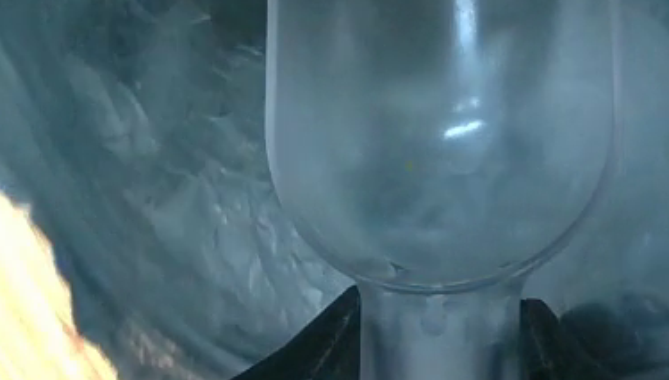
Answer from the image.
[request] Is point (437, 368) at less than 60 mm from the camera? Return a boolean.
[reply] False
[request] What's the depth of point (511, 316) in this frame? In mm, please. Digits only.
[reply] 124
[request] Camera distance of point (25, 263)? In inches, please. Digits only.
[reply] 13.3
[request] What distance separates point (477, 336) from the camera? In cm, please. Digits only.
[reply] 12.3
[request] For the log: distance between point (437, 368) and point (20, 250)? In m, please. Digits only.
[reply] 0.254
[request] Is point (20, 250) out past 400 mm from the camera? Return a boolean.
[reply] False
